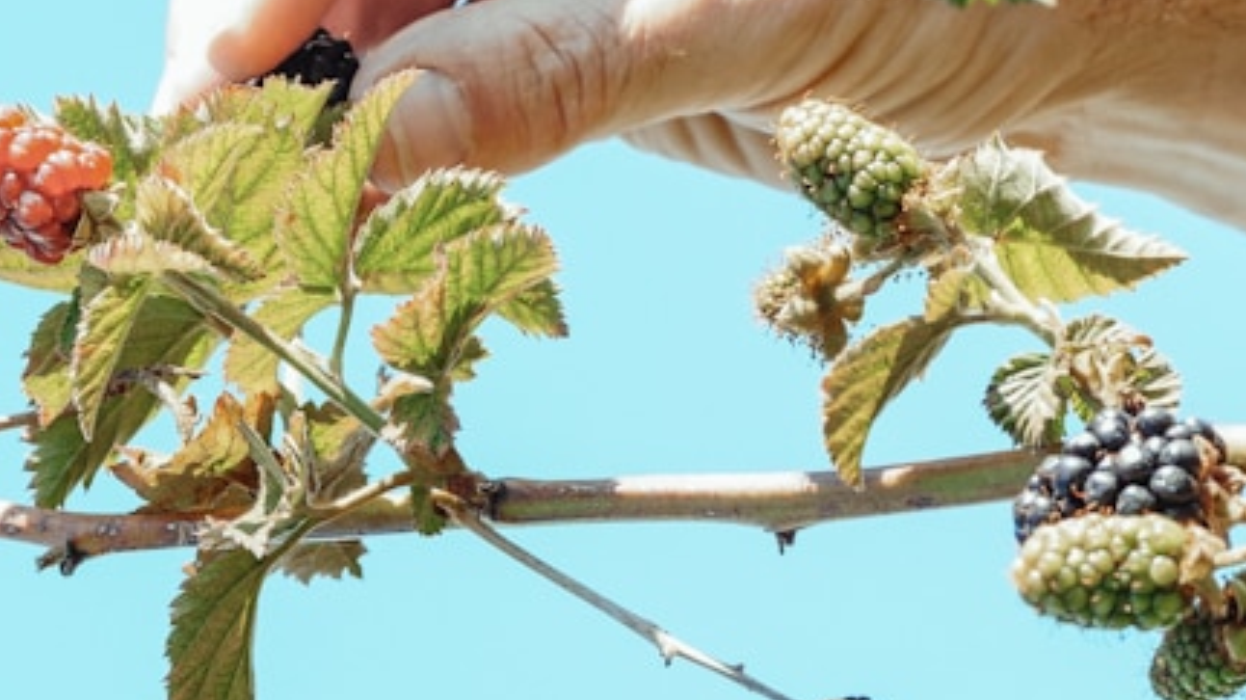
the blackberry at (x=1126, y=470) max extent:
2.4 cm
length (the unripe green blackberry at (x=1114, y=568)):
2.2 cm
